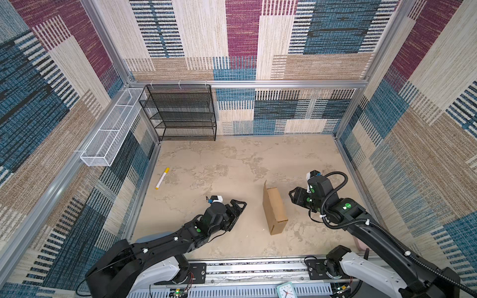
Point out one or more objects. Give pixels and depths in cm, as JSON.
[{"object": "white wire mesh basket", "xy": [103, 148], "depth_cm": 71.8}, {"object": "black wire mesh shelf", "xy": [178, 112], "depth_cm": 112.6}]
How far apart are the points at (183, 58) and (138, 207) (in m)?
0.77
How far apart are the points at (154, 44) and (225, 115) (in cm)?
50.1
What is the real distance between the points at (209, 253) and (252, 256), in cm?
18.1
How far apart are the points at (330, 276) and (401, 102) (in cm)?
76.4
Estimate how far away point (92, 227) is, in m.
0.72
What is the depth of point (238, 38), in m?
0.82
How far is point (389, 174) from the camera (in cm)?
85.3
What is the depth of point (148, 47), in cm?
83.5
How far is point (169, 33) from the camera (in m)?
0.79
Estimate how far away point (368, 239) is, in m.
0.49
